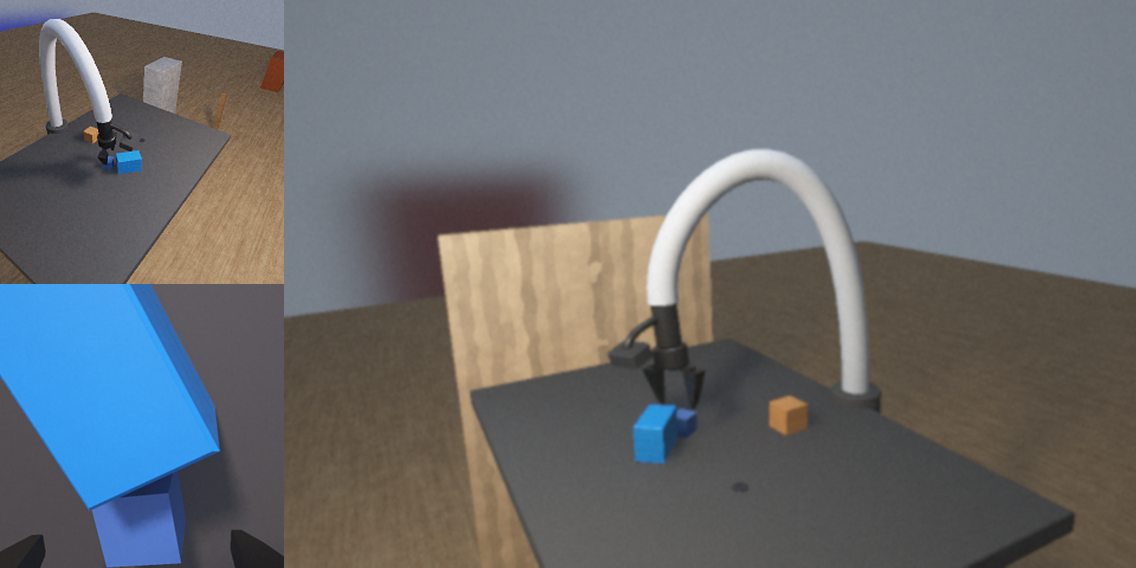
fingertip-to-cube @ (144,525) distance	15 millimetres
